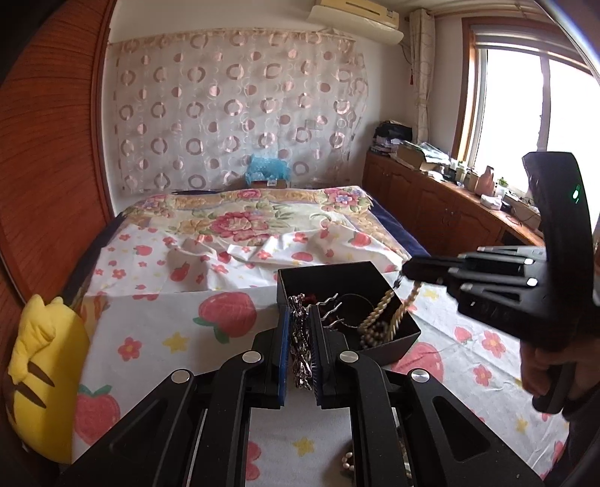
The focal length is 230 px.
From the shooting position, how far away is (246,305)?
29.3cm

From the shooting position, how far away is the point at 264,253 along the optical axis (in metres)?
0.83

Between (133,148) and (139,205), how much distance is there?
3.053ft

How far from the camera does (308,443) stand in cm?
15.7

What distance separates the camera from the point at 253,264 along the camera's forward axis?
0.79 metres

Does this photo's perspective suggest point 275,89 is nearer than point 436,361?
No

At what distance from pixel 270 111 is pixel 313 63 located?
59.2cm

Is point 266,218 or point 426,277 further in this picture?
point 266,218

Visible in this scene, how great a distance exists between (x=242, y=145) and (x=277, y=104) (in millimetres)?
467

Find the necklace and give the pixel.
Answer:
(375, 333)

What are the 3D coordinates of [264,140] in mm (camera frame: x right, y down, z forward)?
(-299, -990, 1805)

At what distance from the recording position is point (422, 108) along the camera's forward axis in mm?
1544

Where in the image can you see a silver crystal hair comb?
(300, 348)

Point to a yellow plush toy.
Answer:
(41, 378)

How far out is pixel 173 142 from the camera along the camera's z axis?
60.53 inches

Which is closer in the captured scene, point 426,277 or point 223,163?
point 426,277

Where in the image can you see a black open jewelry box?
[398, 338]

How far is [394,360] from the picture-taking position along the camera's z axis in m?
0.23

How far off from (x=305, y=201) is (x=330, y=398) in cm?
128.0

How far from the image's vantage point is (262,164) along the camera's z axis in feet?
6.17

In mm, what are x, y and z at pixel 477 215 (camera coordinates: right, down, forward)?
(1055, -232, 1060)
